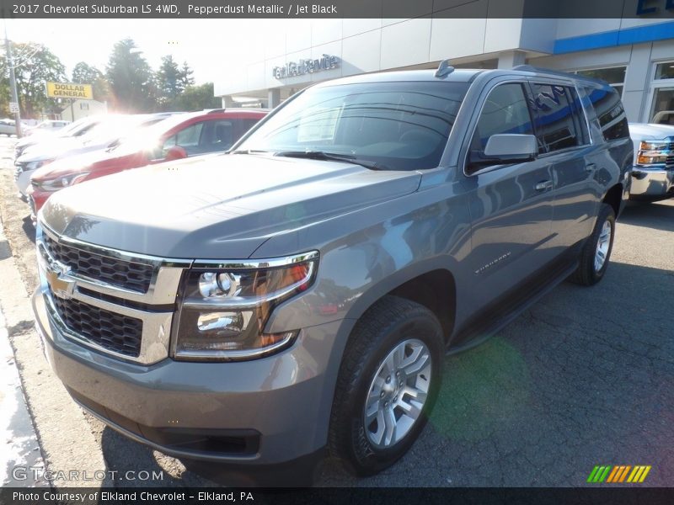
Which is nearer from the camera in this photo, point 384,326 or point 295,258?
point 295,258

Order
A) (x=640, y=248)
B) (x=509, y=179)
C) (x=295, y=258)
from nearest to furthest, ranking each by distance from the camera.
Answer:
(x=295, y=258)
(x=509, y=179)
(x=640, y=248)

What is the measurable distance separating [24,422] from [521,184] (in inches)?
133

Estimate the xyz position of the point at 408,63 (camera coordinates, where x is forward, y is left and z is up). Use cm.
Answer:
(1864, -277, 736)

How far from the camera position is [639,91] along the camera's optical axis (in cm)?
1434

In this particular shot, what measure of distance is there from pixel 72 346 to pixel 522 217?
8.73 ft

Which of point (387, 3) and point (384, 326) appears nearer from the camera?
point (384, 326)

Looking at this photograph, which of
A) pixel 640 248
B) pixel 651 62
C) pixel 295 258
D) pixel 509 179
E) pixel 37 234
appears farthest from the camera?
pixel 651 62

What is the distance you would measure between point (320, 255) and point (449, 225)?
2.92ft

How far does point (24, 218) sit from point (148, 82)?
246 ft

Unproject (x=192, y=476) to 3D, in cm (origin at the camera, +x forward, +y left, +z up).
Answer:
(240, 72, -112)

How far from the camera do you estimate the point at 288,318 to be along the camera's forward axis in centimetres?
175

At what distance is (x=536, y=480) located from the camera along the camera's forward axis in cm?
237

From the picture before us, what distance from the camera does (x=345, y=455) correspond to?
211 centimetres

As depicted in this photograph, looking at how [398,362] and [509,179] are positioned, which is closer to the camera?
[398,362]

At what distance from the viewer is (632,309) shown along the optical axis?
14.4ft

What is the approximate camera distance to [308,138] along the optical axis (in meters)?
3.32

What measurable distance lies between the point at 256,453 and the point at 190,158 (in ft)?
7.66

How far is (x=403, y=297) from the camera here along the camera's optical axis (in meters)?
2.50

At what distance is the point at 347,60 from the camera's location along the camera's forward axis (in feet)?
71.2

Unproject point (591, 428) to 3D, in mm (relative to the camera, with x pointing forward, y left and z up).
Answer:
(2732, -1450, -1007)

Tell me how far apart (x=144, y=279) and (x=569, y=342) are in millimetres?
3264

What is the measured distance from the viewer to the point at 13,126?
53.6m
